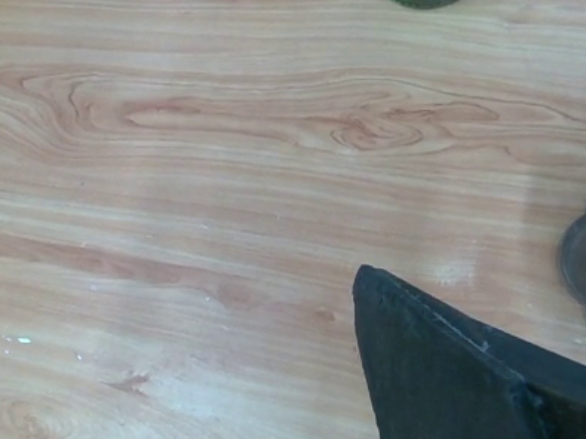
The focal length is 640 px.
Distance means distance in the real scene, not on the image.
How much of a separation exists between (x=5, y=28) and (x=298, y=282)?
0.27m

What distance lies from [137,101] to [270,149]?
0.298 ft

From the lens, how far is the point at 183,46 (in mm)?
385

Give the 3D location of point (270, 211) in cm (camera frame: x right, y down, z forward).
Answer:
(-1.4, -0.5, 35.4)

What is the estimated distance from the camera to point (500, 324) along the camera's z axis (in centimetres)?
32.6

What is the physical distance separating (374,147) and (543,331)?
0.12m

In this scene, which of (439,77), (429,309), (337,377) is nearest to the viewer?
(429,309)

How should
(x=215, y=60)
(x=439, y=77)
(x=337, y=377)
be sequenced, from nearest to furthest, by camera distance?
(x=337, y=377) < (x=439, y=77) < (x=215, y=60)

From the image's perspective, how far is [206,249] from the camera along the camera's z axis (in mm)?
355

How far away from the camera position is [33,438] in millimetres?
345

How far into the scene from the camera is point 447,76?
1.170 ft

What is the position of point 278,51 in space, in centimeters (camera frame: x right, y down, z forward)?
(-1.0, -9.8, 37.4)

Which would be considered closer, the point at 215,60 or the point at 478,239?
the point at 478,239

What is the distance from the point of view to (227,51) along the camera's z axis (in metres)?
0.38

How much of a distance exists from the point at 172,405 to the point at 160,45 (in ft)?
0.71

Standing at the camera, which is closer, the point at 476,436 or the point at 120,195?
the point at 476,436

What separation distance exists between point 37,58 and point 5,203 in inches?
3.98

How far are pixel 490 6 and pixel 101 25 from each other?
9.05 inches

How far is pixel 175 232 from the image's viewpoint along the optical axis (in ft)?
1.18

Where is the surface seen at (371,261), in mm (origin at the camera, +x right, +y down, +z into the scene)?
(38, 21, 341)

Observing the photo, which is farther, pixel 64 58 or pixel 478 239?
pixel 64 58

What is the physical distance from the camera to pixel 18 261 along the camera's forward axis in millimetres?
370

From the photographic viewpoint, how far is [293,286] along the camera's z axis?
1.127 feet
